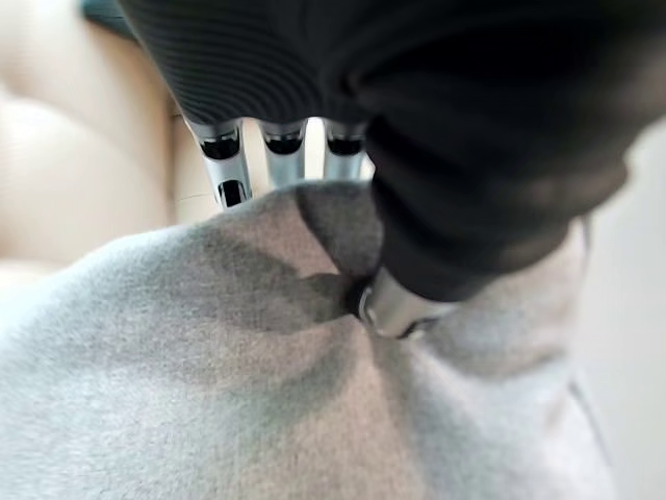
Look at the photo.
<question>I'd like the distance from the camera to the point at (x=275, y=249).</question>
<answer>About 10.5 cm.</answer>
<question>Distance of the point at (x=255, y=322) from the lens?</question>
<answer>About 10.0 cm.</answer>
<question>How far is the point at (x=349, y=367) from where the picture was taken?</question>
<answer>About 10.2 cm.</answer>
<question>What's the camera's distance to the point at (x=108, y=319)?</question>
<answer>About 9.3 cm.</answer>
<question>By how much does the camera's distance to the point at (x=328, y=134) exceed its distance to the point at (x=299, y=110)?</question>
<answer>About 3.0 cm.</answer>
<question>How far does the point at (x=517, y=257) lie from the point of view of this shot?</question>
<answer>About 6.5 cm.</answer>
